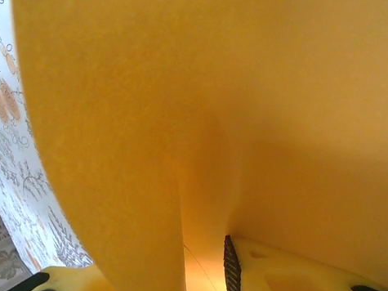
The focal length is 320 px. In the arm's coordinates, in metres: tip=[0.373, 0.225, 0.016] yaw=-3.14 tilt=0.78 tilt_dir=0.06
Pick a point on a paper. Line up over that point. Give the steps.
Paper: pixel (221, 57)
Spot straight below the gripper: (211, 244)
Gap right in the picture ≈ 0.001 m
Gap up in the picture ≈ 0.057 m
Picture right, in the arm's axes = (cos(yaw), sin(yaw)) = (cos(-3.14), sin(-3.14)) = (-1.000, -0.002)
Picture up, in the arm's axes = (-sin(yaw), cos(yaw)) = (0.002, -1.000)
Move = gap right × picture right + gap up × picture up = 0.001 × (-1.000, -0.002) + 0.057 × (0.002, -1.000) = (-0.001, -0.057) m
Target = tip + move = (0.373, 0.225) + (-0.001, -0.057) = (0.372, 0.168) m
Distance to move = √((-0.001)² + (-0.057)²) = 0.057 m
Already lined up (within 0.02 m)? 0.057 ≥ 0.02, so no
